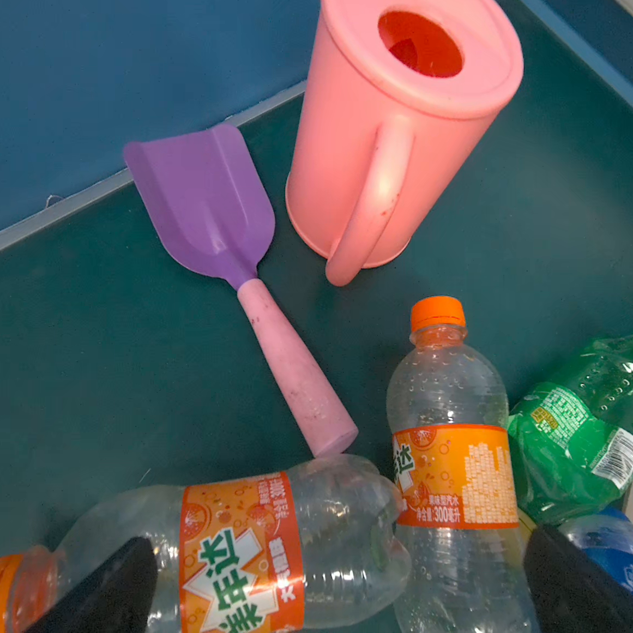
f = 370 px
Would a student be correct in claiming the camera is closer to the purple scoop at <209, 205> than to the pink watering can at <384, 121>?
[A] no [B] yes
A
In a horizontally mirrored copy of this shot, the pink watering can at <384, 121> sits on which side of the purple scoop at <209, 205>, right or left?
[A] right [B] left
B
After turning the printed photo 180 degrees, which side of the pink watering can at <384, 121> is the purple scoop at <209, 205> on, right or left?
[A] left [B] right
B
